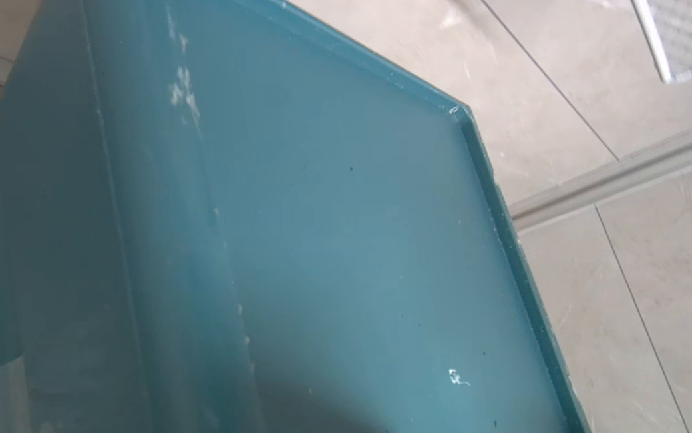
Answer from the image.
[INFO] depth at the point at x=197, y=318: 63mm
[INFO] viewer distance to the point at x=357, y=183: 131mm
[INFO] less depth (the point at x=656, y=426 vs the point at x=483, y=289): the point at x=483, y=289
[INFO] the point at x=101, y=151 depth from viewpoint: 74mm
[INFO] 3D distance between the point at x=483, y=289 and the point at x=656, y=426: 656mm
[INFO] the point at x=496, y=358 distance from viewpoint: 161mm
